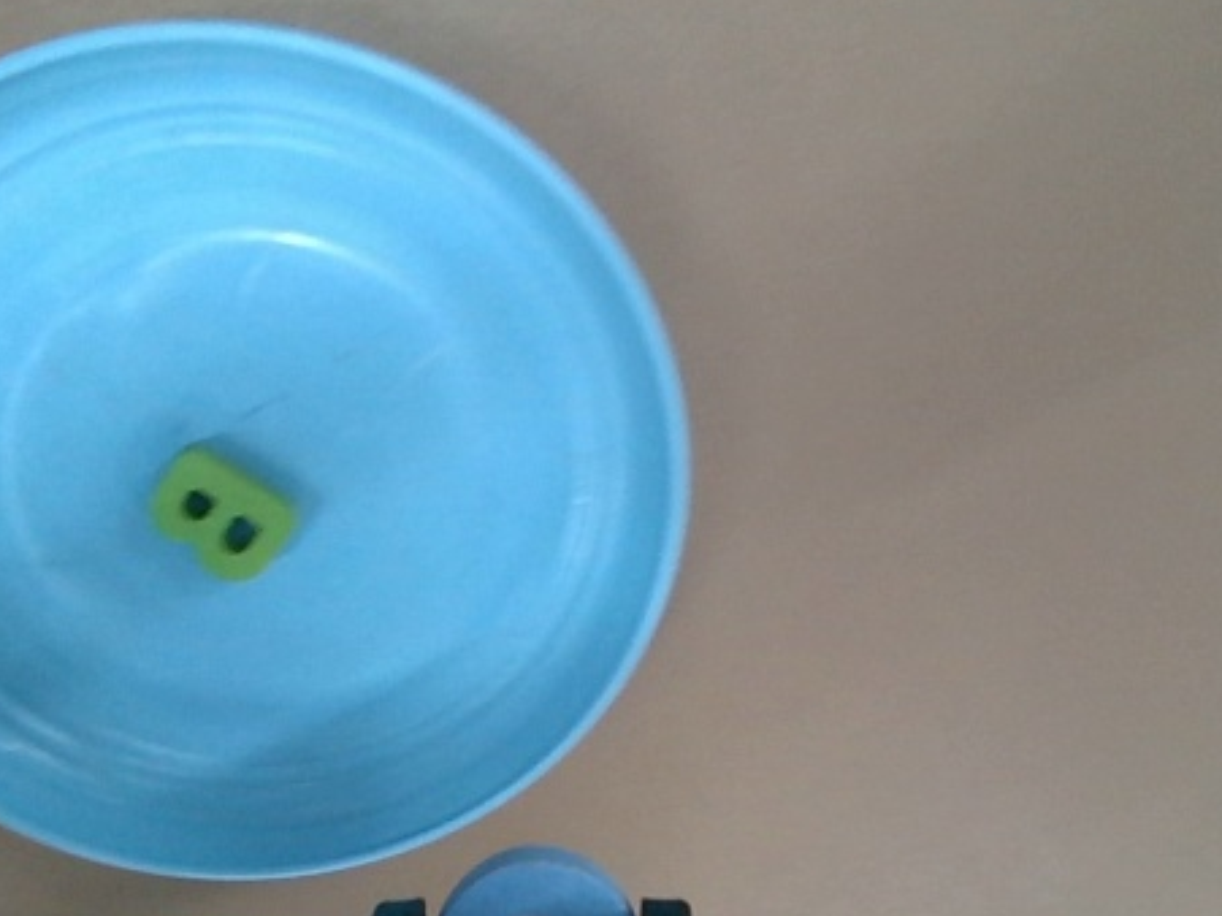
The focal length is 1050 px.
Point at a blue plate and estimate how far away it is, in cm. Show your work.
Pixel: (253, 245)
Edge pixels: (215, 23), (215, 876)
Apparent size = 876 - 23 = 853 px
True size ≈ 19.5 cm
Depth = focal length * true size / apparent size = 1050 * 19.5 / 853 = 24.0 cm
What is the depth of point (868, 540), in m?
0.301
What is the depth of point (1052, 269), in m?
0.283
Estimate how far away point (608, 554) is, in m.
0.270
